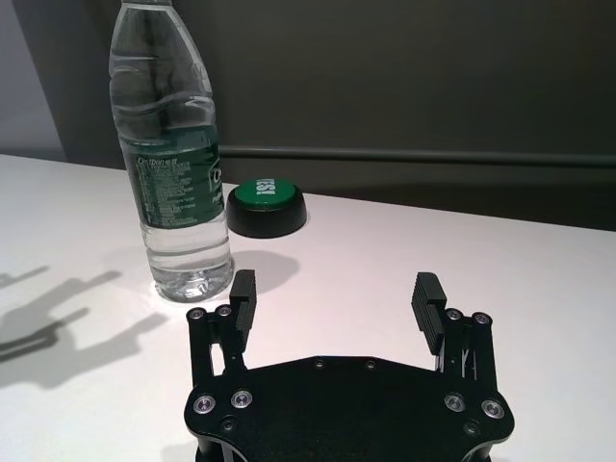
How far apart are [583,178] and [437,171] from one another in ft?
1.111

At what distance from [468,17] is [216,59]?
53.5cm

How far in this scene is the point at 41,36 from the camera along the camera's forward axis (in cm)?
54.0

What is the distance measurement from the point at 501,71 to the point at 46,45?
0.827 meters

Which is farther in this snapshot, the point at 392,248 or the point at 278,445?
the point at 392,248

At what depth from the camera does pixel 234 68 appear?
849 mm

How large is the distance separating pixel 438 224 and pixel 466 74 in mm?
552

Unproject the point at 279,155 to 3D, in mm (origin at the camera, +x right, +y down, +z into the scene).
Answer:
(-59, -155, 737)

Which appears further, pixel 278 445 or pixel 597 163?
pixel 597 163

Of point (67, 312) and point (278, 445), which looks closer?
point (278, 445)

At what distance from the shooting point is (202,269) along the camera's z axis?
11.17 inches

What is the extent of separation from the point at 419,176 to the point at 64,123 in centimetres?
74.3

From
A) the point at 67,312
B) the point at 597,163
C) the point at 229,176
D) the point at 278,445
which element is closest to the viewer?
the point at 278,445

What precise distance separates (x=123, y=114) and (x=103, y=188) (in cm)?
30.5

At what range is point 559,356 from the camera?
0.819 feet

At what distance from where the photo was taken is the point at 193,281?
0.282 metres

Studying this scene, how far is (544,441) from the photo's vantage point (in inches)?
7.84

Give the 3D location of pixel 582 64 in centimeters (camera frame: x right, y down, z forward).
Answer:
(55.6, -34.9, 76.7)

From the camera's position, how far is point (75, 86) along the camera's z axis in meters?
0.610

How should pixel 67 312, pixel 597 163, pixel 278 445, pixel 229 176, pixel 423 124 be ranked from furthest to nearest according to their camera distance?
pixel 229 176
pixel 423 124
pixel 597 163
pixel 67 312
pixel 278 445

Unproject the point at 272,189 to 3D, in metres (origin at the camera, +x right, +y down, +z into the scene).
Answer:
(-0.038, -0.047, 0.388)

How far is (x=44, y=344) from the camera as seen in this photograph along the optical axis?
0.843ft

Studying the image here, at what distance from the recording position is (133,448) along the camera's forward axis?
19.5cm
